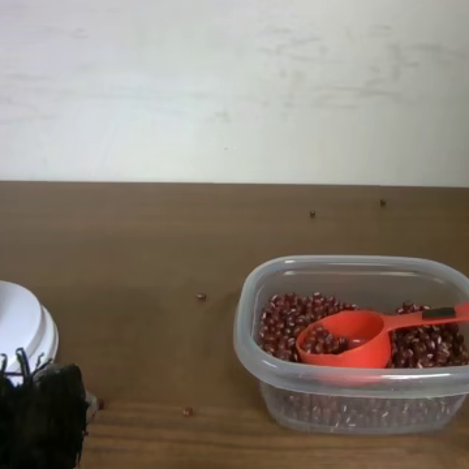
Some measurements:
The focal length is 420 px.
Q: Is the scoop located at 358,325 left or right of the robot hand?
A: Right
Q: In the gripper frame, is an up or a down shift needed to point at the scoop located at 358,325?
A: Down
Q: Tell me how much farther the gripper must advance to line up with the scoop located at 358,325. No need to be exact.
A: 16 centimetres
